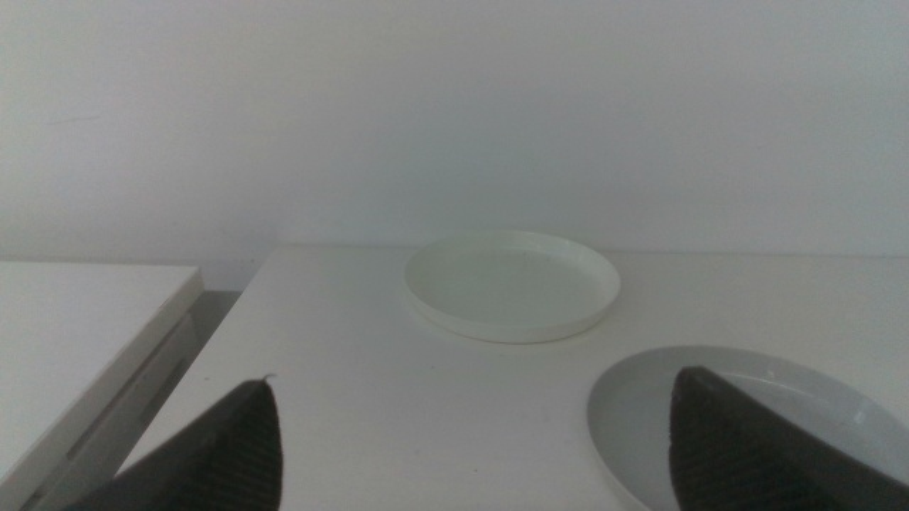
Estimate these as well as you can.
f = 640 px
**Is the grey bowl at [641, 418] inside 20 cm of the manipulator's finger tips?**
nope

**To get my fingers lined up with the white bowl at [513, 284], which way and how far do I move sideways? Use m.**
right: 0.049 m

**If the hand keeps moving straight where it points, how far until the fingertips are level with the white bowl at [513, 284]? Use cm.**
around 41.6 cm

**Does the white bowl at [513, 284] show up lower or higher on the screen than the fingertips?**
higher

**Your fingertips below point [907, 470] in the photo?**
nope

